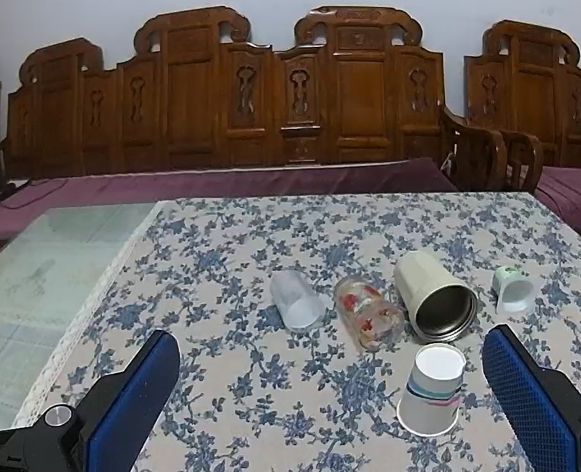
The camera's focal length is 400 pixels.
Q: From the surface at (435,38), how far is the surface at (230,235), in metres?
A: 1.280 m
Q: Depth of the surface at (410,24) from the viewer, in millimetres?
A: 1405 mm
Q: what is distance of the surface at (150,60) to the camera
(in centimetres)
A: 152.5 cm
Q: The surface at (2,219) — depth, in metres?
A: 1.222 m
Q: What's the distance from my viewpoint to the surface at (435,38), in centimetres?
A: 144.5 cm
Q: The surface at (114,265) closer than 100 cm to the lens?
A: yes
